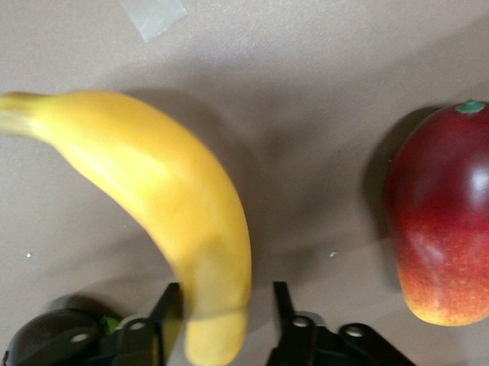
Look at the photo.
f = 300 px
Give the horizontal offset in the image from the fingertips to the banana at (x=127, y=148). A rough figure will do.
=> It comes to 0.03 m left.
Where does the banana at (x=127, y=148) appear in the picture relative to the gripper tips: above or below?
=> In the picture, the banana at (x=127, y=148) is above the gripper tips.
